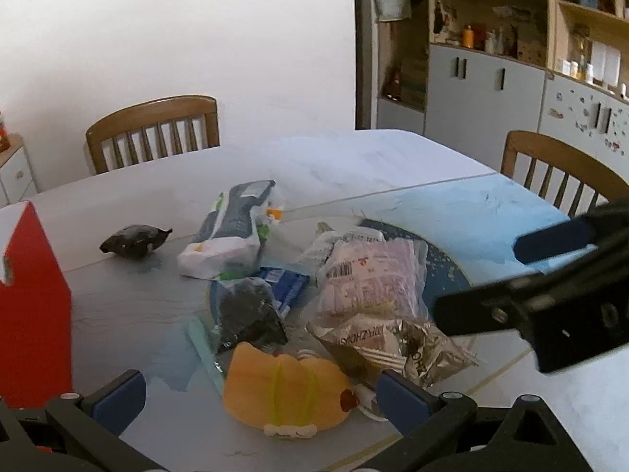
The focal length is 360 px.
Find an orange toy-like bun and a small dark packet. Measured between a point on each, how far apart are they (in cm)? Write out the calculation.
Orange toy-like bun: pixel (289, 399), depth ≈ 18.4 cm
Small dark packet: pixel (136, 242), depth ≈ 34.3 cm
Difference in the image plane ≈ 17.5 cm
Depth difference = 34.3 - 18.4 = 15.9 cm
Distance = √(difference in the image plane² + depth difference²) = √(17.5² + 15.9²) = 23.6 cm
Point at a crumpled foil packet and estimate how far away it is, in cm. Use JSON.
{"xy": [390, 347], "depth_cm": 19.0}
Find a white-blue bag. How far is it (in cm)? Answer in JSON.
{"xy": [232, 231], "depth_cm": 30.0}
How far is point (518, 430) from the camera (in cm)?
6.7
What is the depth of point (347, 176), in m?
0.500
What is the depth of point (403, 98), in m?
2.456
